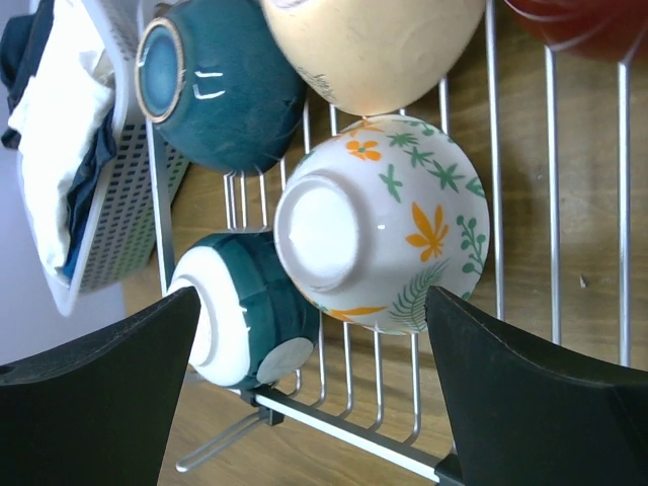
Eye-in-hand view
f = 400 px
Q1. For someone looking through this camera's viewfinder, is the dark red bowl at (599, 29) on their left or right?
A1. Right.

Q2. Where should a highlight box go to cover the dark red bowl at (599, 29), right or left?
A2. Right.

